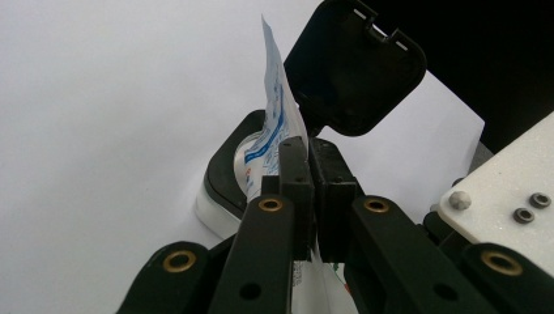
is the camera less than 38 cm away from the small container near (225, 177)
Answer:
yes
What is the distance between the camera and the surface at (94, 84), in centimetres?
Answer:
approximately 24.8 cm
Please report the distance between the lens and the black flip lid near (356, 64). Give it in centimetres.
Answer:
approximately 16.9 cm
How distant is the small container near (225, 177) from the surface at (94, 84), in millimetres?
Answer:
approximately 172 mm
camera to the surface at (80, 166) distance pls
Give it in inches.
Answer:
approximately 8.5 in
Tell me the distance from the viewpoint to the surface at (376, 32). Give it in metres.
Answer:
approximately 0.156 m
